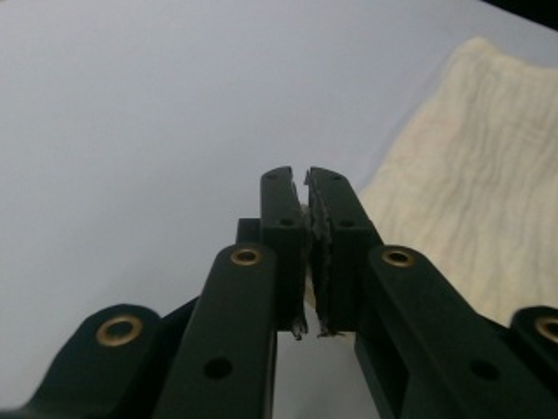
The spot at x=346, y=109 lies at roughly 0.229 m from the camera.
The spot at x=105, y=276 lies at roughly 0.161 m from the camera.
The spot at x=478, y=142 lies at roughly 0.220 m from the camera.
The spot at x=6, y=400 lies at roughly 0.132 m from the camera.
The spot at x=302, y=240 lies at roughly 0.084 m from the camera.
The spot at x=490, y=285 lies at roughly 0.167 m from the camera.
